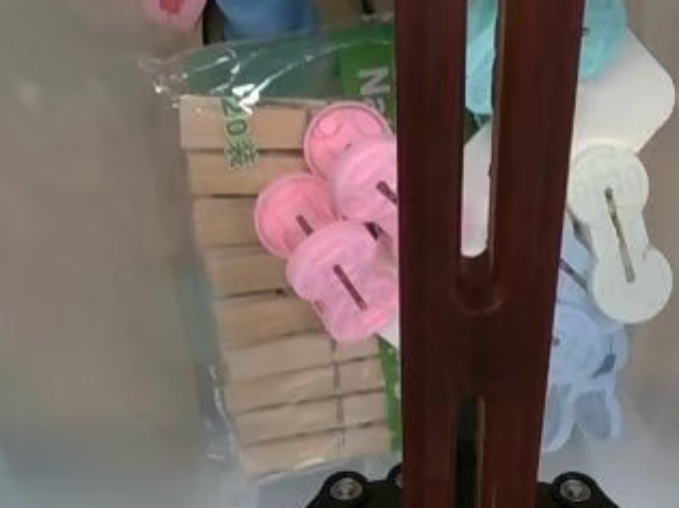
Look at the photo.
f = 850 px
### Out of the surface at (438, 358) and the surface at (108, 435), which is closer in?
The surface at (438, 358).

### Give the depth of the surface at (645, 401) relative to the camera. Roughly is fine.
Roughly 397 mm.

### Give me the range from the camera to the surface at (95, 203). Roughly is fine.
Roughly 346 mm.

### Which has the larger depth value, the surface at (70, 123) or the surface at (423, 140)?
The surface at (70, 123).

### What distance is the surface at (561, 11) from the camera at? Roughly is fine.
Roughly 90 mm.

